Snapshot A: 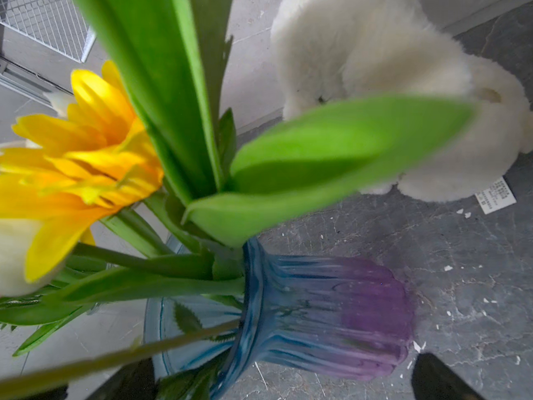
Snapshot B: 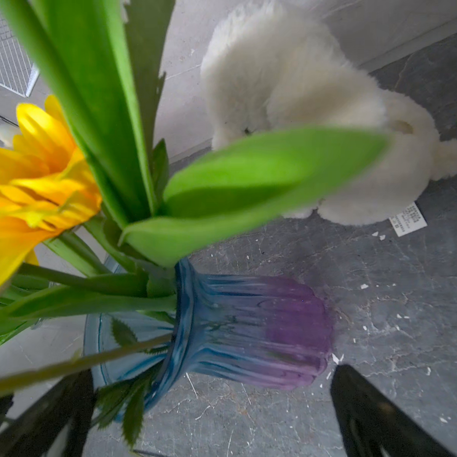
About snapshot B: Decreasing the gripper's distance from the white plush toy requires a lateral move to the right.
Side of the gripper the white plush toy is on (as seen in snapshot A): right
